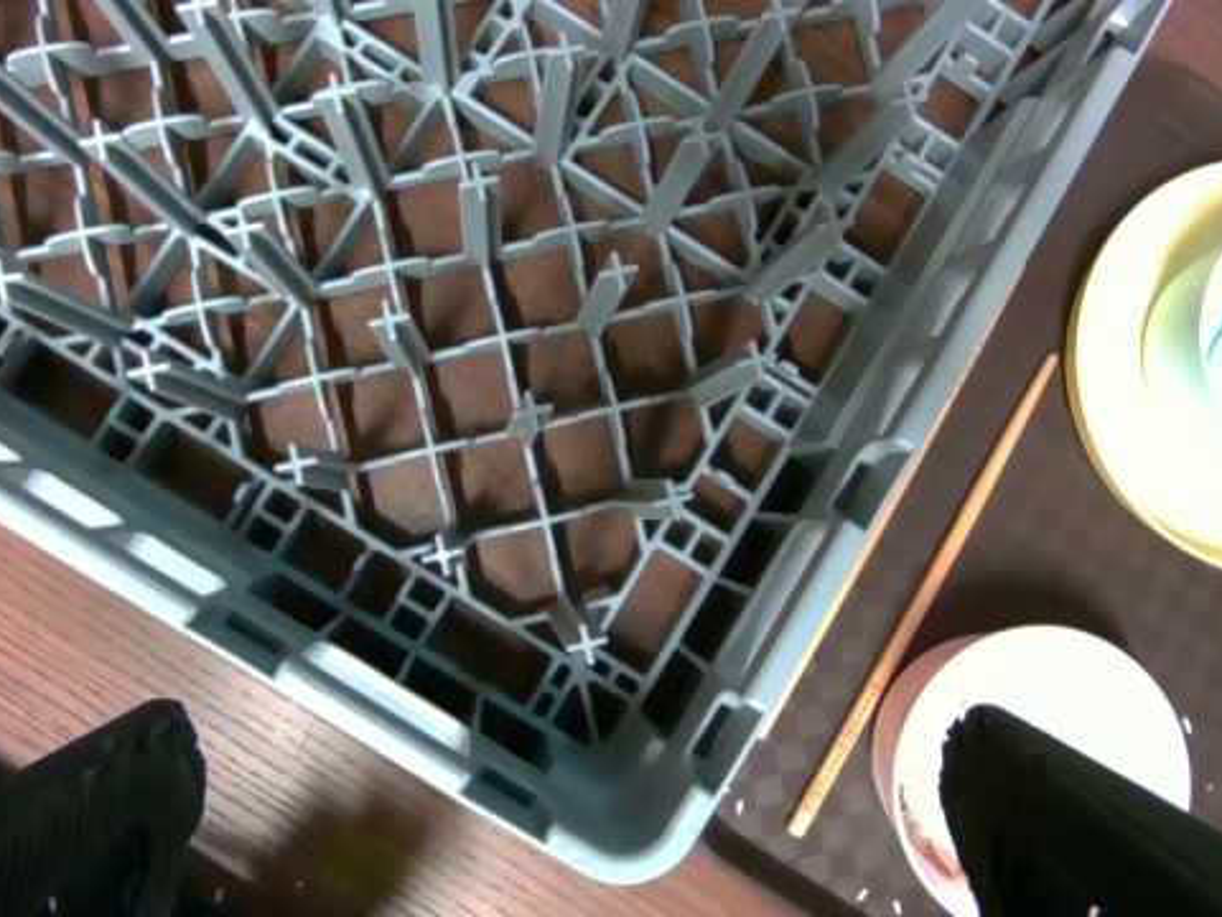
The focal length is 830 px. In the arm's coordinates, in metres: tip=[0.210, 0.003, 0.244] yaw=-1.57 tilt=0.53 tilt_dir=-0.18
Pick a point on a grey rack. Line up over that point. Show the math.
Grey rack: at (507, 383)
Going straight down, the gripper lands at: (498, 581)
Error right in the image ≈ 0.003 m
Error up in the image ≈ 0.083 m
Image right, in the arm's axes = (cos(yaw), sin(yaw)) = (cos(-1.57), sin(-1.57)) = (0.001, -1.000)
Image up, in the arm's axes = (-sin(yaw), cos(yaw)) = (1.000, 0.001)
Move = error right · image right + error up · image up = 0.003 · (0.001, -1.000) + 0.083 · (1.000, 0.001) = (0.083, -0.003) m
New position = tip + move = (0.210, 0.003) + (0.083, -0.003) = (0.293, 0.000) m
Distance to move = √(0.083² + (-0.003)²) = 0.083 m
Lined up already (within 0.02 m)? 0.083 ≥ 0.02, so no
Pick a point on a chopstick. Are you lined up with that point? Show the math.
Chopstick: at (927, 599)
Going straight down, the gripper lands at: (498, 581)
Error right in the image ≈ 0.183 m
Error up in the image ≈ -0.007 m
Image right, in the arm's axes = (cos(yaw), sin(yaw)) = (cos(-1.57), sin(-1.57)) = (0.001, -1.000)
Image up, in the arm's axes = (-sin(yaw), cos(yaw)) = (1.000, 0.001)
Move = error right · image right + error up · image up = 0.183 · (0.001, -1.000) + (-0.007) · (1.000, 0.001) = (-0.007, -0.183) m
New position = tip + move = (0.210, 0.003) + (-0.007, -0.183) = (0.203, -0.180) m
Distance to move = √((-0.007)² + (-0.183)²) = 0.183 m
Lined up (within 0.02 m)? 0.183 ≥ 0.02, so no
